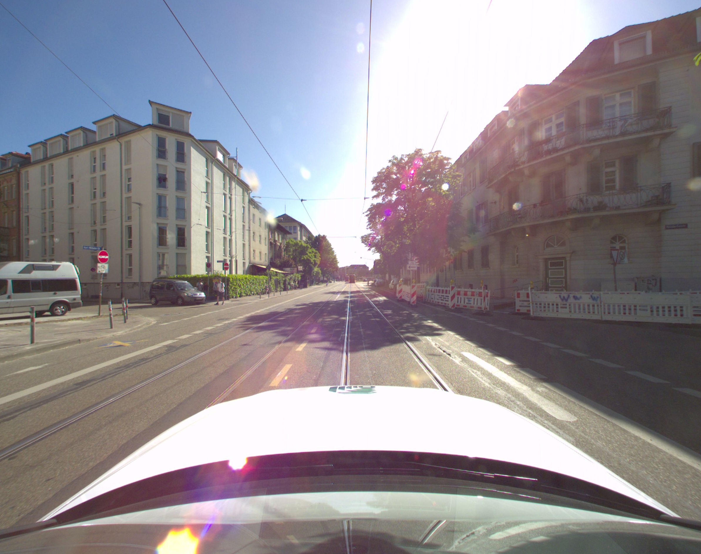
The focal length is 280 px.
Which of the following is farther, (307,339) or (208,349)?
(307,339)

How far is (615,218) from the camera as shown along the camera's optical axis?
45.9 feet

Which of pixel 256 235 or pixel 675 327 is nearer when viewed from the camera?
pixel 675 327

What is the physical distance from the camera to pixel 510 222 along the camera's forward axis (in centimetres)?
1878

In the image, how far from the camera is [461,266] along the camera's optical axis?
87.6 feet

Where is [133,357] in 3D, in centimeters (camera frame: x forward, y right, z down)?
(580, -444, 163)

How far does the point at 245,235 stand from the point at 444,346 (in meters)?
40.7

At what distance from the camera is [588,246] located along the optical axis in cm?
1448

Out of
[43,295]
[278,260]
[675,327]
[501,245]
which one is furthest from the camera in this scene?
[278,260]

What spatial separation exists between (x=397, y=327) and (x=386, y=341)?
6.70 feet

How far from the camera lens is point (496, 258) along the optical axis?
20.2 meters

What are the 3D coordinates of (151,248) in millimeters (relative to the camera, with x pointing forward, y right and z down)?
(25719, -18100, -2523)

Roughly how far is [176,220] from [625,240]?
32805mm

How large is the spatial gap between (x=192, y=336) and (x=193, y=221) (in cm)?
2400

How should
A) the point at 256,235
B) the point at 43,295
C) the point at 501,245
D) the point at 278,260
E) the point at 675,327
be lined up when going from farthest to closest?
the point at 278,260
the point at 256,235
the point at 501,245
the point at 43,295
the point at 675,327

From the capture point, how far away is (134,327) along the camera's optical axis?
1009 cm

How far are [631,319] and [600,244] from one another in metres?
6.06

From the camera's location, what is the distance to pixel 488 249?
21.4m

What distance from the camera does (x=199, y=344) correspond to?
6.90m

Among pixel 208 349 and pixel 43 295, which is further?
pixel 43 295

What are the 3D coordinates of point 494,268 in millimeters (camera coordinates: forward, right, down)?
(20511, 10309, -557)

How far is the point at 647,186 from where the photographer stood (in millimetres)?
13457

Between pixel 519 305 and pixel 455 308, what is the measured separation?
316cm
